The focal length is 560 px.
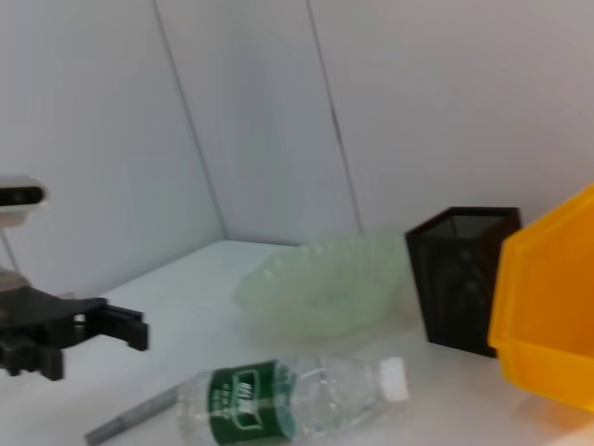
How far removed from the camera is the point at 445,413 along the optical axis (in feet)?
1.378

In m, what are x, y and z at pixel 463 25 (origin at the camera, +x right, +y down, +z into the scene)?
(0.160, -0.198, 0.565)

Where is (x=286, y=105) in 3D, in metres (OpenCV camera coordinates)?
(-0.025, -0.173, 0.818)

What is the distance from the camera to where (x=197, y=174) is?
1.070m

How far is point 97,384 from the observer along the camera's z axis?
626 mm

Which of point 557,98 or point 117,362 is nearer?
point 557,98

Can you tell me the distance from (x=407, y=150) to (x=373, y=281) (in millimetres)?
162

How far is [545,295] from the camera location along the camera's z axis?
1.325 feet

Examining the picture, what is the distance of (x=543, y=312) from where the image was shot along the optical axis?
1.322ft

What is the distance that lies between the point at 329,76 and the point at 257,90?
16.5 centimetres

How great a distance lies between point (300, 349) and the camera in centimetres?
57.6

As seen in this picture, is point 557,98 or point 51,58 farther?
point 51,58

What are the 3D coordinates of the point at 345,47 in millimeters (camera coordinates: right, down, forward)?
(52, -216, 690)

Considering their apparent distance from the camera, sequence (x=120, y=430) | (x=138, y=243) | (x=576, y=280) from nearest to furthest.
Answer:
(x=576, y=280) → (x=120, y=430) → (x=138, y=243)

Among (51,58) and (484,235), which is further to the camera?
(51,58)

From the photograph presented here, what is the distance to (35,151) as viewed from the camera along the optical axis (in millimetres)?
894

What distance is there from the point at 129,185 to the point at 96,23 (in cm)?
27.1

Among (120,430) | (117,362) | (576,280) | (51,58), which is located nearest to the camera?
(576,280)

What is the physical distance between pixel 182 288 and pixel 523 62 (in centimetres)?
57.9

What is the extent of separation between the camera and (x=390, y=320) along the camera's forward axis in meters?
0.587

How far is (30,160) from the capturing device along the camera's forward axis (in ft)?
2.920

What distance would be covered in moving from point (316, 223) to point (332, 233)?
38 millimetres

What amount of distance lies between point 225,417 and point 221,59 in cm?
63.5
